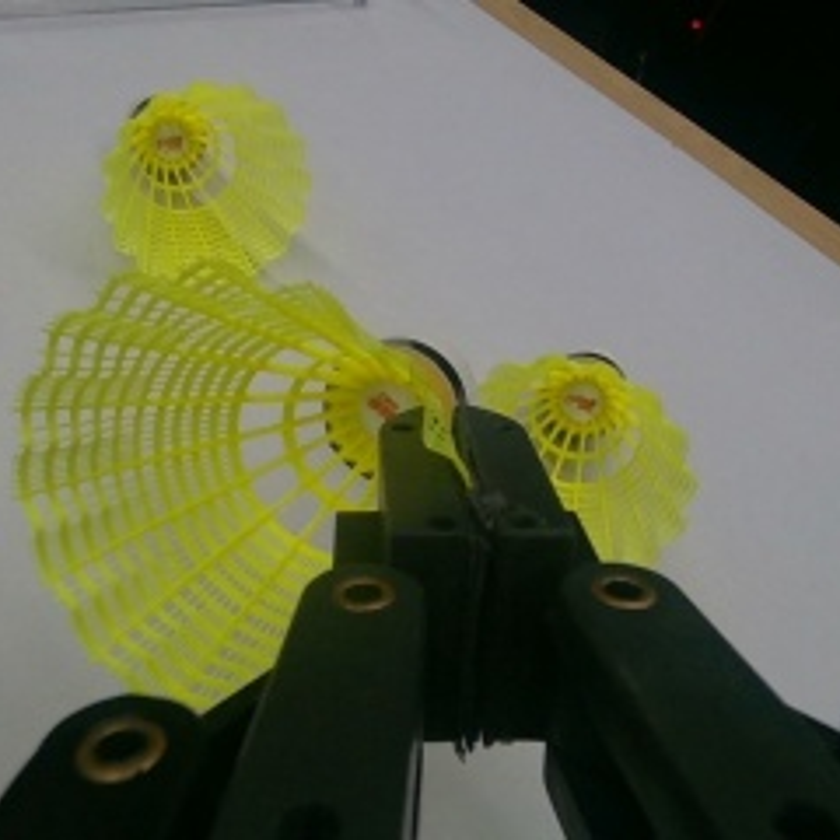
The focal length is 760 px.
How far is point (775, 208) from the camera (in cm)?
43.6
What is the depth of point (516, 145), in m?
0.374
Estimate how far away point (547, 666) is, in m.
0.078
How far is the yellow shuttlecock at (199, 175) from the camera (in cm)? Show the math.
Actual span ≈ 6.2 cm
Endpoints: (105, 180), (304, 171)
Span in the image = √((304 - 105)² + (180 - 171)²) = 199 px
Depth = focal length × actual span / span in the image = 760 × 6.2 / 199 = 23.7 cm
